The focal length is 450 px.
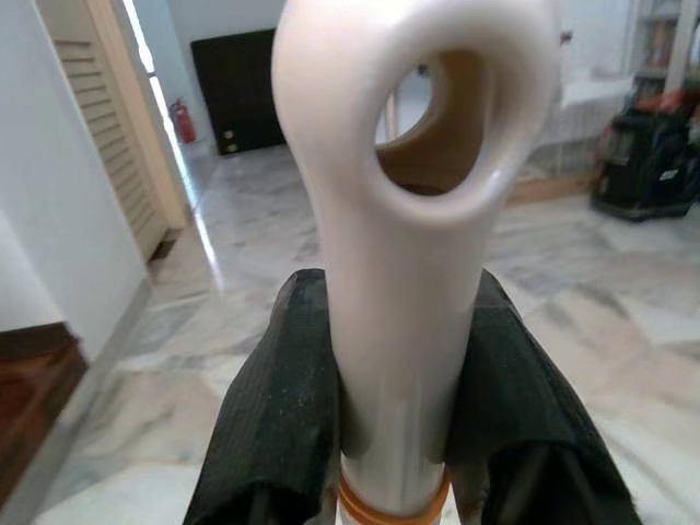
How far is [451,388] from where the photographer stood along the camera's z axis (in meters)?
0.067

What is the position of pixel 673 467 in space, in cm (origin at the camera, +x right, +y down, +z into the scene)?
(63.0, 40.9, 88.1)

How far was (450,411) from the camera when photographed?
70 millimetres

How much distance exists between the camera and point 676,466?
882mm

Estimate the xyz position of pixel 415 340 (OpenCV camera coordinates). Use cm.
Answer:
(0.8, 1.1, 5.9)

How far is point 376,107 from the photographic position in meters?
0.061

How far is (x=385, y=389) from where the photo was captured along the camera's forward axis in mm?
64

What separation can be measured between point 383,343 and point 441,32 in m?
0.041

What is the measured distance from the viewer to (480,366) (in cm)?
6.7

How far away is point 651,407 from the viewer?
0.976m

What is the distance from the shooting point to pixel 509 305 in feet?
0.268

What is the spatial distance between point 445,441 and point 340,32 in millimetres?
63

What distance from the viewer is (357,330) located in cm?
6.0

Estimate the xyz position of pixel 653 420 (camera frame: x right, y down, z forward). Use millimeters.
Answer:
(641, 343, 953)

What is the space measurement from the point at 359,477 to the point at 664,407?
1.159 meters

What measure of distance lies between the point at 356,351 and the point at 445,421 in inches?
0.82
